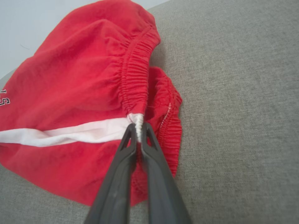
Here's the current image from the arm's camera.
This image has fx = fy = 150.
(1) closer one? the spot at pixel <239, 147> / the garment @ <69, 87>
Solution: The spot at pixel <239, 147>.
(2) closer one? the spot at pixel <138, 17> / the spot at pixel <249, 118>
Solution: The spot at pixel <249, 118>.
(3) closer one? the spot at pixel <30, 173> / the spot at pixel <112, 130>
Solution: The spot at pixel <112, 130>.
(4) depth of the spot at pixel <248, 46>
Give it in meters.
Solution: 0.139m.
(5) What is the distance between the camera and the spot at pixel <110, 26>? Give it in meters.
Solution: 0.134m.
(6) what is distance between the spot at pixel <249, 118> and the garment @ <69, 87>
Give it in meters.
Solution: 0.152m.
